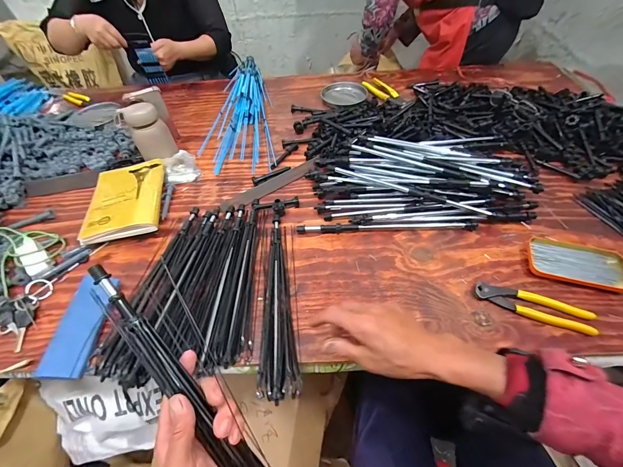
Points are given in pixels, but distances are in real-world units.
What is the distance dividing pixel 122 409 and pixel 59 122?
2.489 ft

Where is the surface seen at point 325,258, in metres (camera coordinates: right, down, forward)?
(0.026, 0.046, 0.556)

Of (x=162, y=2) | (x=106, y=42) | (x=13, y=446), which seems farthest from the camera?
(x=162, y=2)

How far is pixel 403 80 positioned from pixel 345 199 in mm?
540

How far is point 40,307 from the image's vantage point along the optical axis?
1.699ft

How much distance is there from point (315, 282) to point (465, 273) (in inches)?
10.26

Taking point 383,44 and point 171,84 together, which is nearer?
point 171,84

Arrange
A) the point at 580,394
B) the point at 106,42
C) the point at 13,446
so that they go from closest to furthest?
the point at 580,394 → the point at 13,446 → the point at 106,42

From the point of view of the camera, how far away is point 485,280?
0.511 meters

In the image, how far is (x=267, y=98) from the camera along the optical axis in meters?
0.895

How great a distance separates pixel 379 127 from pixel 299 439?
701 millimetres

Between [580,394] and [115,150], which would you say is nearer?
[580,394]

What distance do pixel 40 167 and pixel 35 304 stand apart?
383 mm

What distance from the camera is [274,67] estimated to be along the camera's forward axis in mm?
1594

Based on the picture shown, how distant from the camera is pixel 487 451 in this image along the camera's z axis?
495mm

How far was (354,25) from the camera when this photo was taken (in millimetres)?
1442

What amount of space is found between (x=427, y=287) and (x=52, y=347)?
1.941 feet

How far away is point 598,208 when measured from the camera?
58.3cm

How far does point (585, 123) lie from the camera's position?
683mm

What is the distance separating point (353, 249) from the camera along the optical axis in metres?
0.561

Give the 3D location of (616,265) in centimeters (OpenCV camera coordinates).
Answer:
(50.9, 5.3, 50.4)

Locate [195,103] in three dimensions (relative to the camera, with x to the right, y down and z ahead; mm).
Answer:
(-355, -396, 919)
